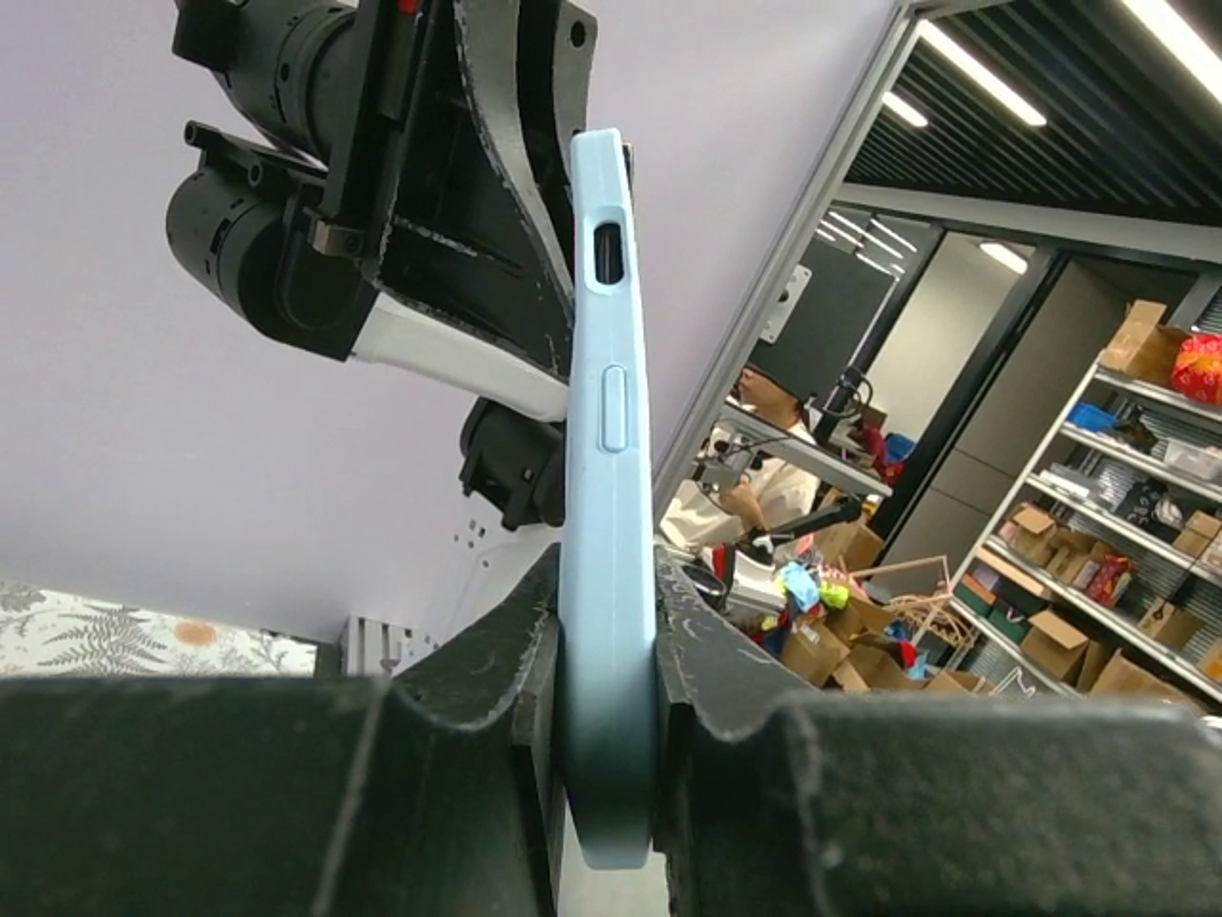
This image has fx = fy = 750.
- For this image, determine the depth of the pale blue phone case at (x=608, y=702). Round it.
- roughly 9 cm
